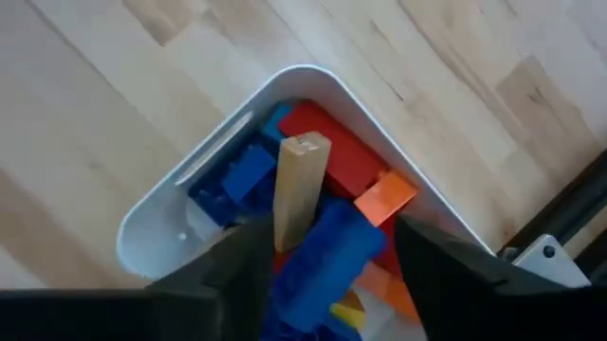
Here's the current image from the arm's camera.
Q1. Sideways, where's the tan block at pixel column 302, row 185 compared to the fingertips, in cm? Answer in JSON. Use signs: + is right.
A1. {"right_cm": -1.4}

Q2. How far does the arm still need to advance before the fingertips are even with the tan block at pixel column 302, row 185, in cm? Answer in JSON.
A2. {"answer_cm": 4.7}

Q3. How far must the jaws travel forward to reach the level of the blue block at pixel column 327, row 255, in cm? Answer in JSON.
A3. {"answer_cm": 3.7}

